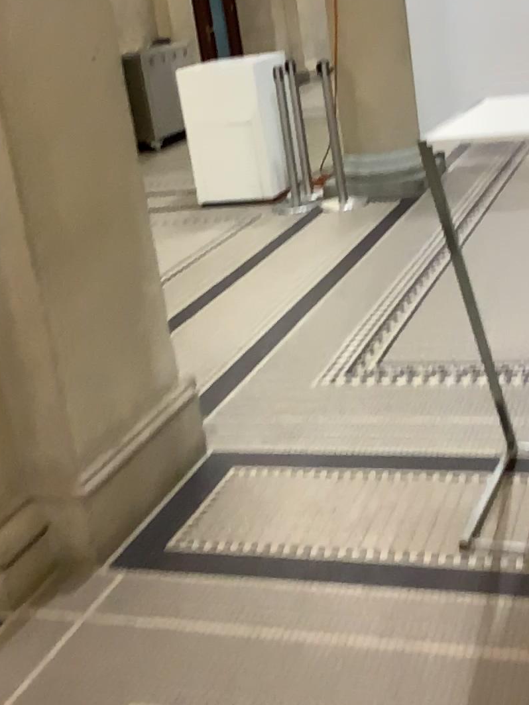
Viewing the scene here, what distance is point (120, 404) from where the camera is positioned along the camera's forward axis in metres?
3.20

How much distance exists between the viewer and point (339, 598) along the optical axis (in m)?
2.71

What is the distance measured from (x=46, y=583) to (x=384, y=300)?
234cm

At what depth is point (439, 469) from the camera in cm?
327

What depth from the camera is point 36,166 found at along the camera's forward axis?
284 centimetres

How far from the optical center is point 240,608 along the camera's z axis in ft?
8.97

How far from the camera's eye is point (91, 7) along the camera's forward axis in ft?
10.0

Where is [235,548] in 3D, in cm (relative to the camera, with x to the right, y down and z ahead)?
(-8, 54, 302)

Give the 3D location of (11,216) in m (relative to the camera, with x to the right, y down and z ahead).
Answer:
(-0.66, -0.36, 2.77)

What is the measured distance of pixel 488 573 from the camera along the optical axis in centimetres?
269

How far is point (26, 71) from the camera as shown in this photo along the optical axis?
2782 millimetres

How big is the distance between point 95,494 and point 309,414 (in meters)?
0.99

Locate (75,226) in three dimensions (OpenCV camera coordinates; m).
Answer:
(-0.53, -0.36, 3.01)

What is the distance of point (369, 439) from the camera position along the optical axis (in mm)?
3544
